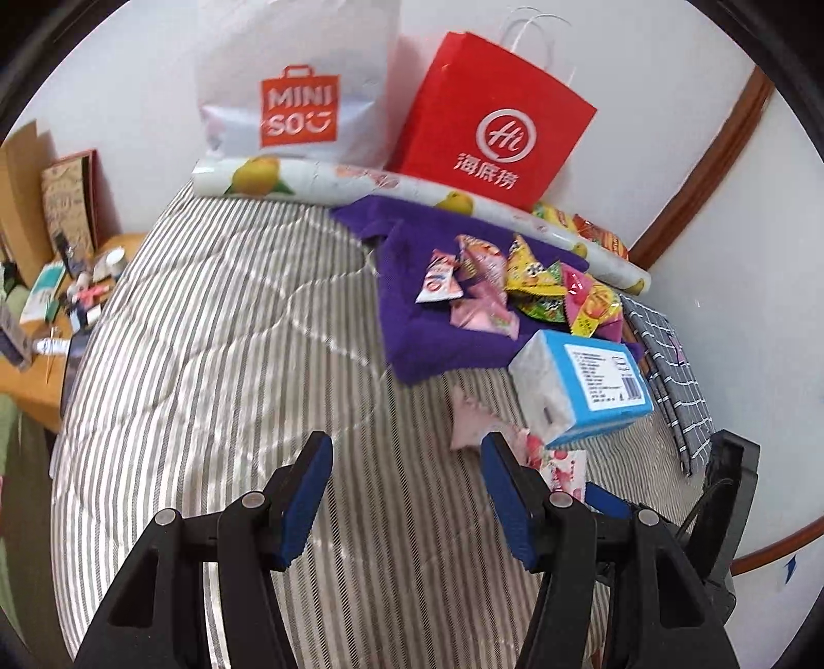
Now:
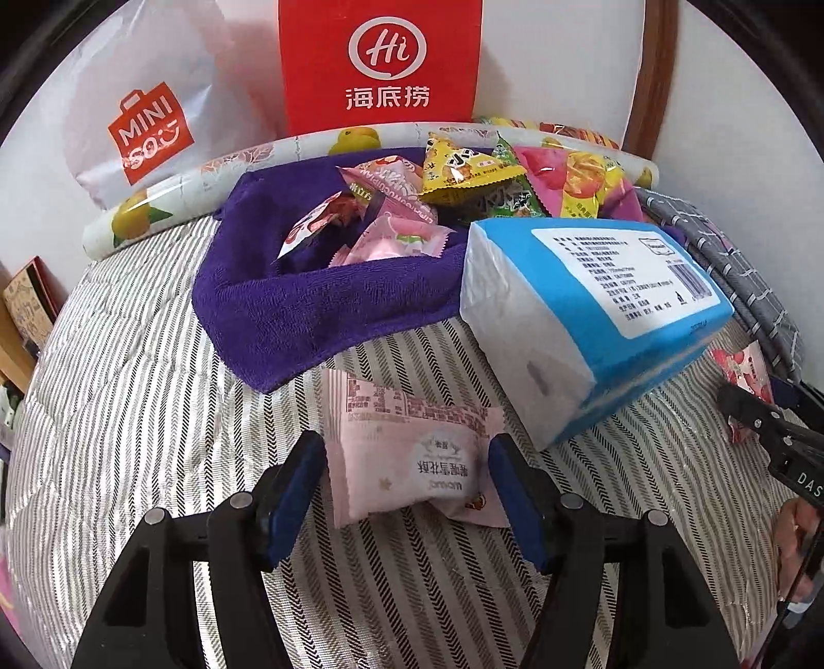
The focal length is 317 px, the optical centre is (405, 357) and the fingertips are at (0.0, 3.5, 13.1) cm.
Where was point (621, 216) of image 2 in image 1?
[608, 335]
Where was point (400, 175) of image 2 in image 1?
[499, 270]
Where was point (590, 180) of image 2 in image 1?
[599, 307]
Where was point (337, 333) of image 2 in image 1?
[453, 361]
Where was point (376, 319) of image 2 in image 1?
[472, 359]
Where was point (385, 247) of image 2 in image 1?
[485, 320]
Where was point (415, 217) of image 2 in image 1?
[496, 299]
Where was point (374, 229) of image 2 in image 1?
[481, 305]
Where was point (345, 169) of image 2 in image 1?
[470, 250]
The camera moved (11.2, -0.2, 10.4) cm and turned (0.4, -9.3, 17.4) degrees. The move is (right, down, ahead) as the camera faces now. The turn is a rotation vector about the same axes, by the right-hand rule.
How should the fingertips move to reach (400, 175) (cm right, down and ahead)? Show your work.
In image 1: (499, 270)
Lens distortion: large, but it has little effect on this depth
With the camera's turn undone = (499, 270) rotated by (-0.4, 9.3, -17.4) degrees = (525, 234)
Parallax in x = 525 - 400 = 125 px
Pixels from centre = 525 - 405 = 120 px
Depth = (focal length * move right - pixels from centre * move ahead) / parallax = (317 * 11.2 - 120 * 10.4) / 125 = (3550.4 - 1248) / 125 = 2302.4 / 125 = 18.4 cm
Right of the camera ~ -0.4 cm
Down from the camera ~ -12.0 cm
From the fingertips = (right, down, depth) - fingertips = (-0.4, -12.0, 18.4) - (0.0, 3.5, 13.1) = (-0.4, -15.5, 5.3) cm
Between the fingers? no
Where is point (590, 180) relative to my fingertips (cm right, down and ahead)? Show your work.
In image 1: (599, 307)
Lens distortion: large, but it has little effect on this depth
With the camera's turn undone = (599, 307) rotated by (-0.4, 9.3, -17.4) degrees = (649, 233)
Parallax in x = 649 - 590 = 59 px
Pixels from centre = 649 - 405 = 244 px
Depth = (focal length * move right - pixels from centre * move ahead) / parallax = (317 * 11.2 - 244 * 10.4) / 59 = (3550.4 - 2537.6) / 59 = 1012.8 / 59 = 17.2 cm
Right of the camera ~ 13.2 cm
Down from the camera ~ -12.7 cm
From the fingertips = (right, down, depth) - fingertips = (13.2, -12.7, 17.2) - (0.0, 3.5, 13.1) = (13.2, -16.2, 4.1) cm
Between the fingers? no
